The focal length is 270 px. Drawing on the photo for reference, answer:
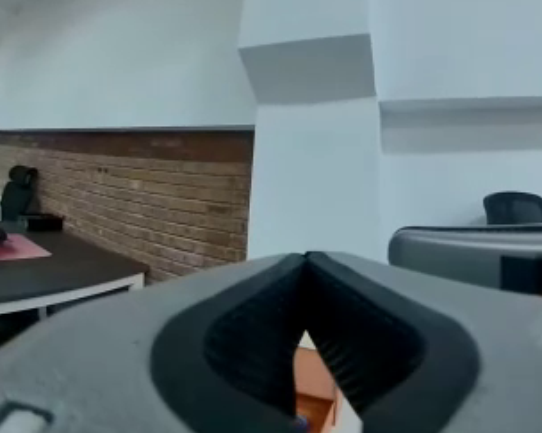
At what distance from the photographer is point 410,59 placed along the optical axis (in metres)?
0.664

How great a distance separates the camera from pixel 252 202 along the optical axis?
2.999 ft

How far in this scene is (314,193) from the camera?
82.1cm

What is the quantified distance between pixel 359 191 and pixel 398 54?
1.523ft

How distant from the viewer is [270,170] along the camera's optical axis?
87.6 centimetres

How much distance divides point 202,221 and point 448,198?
3.331ft

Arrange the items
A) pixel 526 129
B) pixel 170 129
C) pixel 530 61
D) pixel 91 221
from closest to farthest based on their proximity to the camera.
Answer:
pixel 530 61 → pixel 526 129 → pixel 170 129 → pixel 91 221

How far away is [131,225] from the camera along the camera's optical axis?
1457 millimetres

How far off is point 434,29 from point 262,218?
0.850 meters

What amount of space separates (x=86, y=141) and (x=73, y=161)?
193mm

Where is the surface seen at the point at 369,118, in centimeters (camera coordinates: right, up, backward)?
(29.6, 28.4, -72.9)

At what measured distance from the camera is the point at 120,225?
1.493m

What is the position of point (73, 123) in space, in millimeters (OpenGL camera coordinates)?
(-1258, 492, -1468)

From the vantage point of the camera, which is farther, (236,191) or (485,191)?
(236,191)

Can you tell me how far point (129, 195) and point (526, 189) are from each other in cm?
181.0

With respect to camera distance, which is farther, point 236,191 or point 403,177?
point 236,191

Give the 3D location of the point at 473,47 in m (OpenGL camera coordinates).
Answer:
(0.633, 0.490, -0.575)

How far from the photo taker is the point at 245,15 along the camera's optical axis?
70.5cm

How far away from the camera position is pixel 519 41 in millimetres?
505

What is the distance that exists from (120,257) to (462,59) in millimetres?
1817

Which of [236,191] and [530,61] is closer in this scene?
[530,61]

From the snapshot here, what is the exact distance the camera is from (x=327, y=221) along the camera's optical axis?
0.812 m

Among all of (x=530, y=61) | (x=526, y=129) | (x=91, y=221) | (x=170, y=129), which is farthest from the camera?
(x=91, y=221)
